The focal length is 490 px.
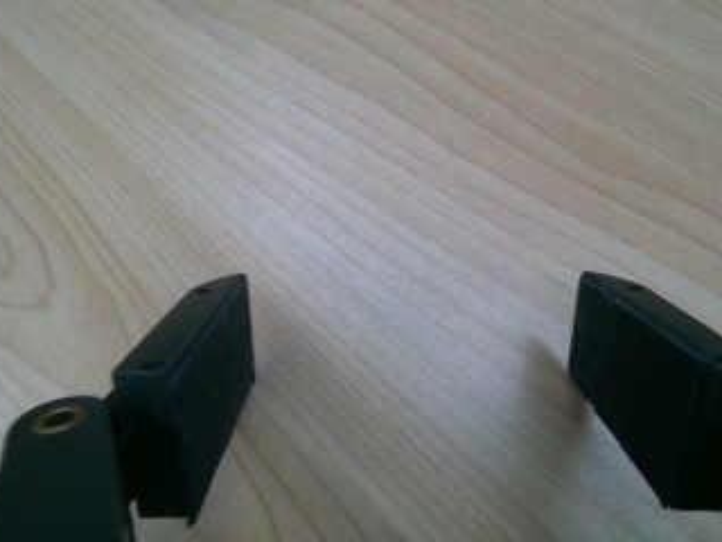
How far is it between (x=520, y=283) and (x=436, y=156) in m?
0.043

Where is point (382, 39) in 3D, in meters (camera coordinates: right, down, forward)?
(0.007, -0.076, 0.160)

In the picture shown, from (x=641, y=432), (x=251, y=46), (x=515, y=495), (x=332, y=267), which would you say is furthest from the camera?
(x=251, y=46)

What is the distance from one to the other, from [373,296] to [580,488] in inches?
2.35

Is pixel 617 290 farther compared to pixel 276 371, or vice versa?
pixel 276 371

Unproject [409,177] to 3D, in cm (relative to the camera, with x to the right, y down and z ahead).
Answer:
(1.3, -2.5, 13.3)

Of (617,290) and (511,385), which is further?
(511,385)

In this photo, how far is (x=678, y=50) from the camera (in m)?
0.162

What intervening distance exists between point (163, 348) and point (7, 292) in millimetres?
73

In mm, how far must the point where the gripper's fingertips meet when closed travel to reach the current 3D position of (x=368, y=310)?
10

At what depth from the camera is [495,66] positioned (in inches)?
6.10

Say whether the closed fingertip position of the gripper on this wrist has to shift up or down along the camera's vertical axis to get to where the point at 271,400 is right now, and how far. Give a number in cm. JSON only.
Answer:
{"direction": "down", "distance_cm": 2.1}

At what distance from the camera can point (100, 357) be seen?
0.107 meters

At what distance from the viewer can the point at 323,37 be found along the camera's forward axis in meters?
0.160

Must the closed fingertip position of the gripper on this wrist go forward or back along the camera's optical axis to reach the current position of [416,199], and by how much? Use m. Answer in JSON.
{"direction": "forward", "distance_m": 0.018}

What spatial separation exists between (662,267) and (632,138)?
0.141ft

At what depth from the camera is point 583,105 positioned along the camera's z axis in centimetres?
14.8

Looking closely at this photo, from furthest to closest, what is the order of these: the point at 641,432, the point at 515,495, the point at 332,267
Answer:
the point at 332,267, the point at 515,495, the point at 641,432

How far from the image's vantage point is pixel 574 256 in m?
0.124

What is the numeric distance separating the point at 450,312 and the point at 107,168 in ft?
0.319

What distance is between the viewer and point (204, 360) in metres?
0.069

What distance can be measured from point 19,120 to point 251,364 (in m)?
0.101

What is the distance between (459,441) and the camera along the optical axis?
103 millimetres

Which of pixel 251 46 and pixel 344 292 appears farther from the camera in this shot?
pixel 251 46

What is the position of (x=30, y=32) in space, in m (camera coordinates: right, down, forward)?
(-0.106, -0.076, 0.158)

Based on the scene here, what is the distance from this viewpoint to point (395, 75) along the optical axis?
0.152 meters

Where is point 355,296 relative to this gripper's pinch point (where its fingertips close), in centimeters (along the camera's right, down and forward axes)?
(-1.3, 0.0, 0.5)
